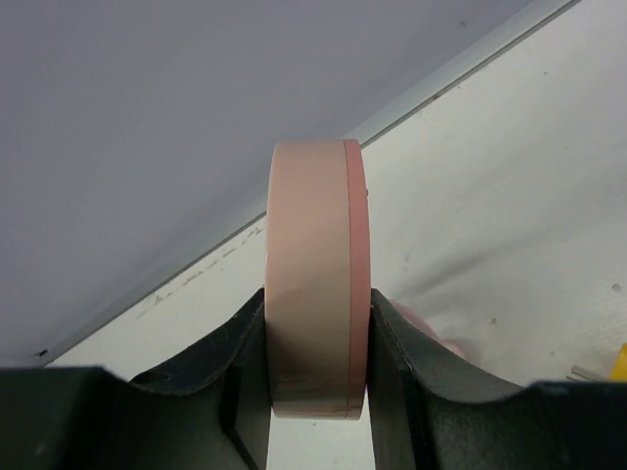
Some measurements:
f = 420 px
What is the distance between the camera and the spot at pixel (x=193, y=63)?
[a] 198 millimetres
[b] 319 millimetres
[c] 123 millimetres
[b]
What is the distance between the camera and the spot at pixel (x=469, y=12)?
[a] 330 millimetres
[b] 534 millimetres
[a]
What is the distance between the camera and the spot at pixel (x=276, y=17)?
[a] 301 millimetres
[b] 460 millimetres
[a]
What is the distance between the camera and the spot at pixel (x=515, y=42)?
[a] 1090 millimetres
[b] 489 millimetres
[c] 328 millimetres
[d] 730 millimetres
[c]
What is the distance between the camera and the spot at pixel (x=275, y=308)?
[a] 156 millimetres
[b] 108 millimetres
[b]
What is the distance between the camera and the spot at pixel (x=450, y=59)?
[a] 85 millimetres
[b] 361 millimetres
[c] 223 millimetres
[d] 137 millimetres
[b]
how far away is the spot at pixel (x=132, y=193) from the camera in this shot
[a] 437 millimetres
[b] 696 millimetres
[a]
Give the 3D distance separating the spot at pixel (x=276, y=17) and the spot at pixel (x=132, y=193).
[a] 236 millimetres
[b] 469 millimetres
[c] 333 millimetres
[a]
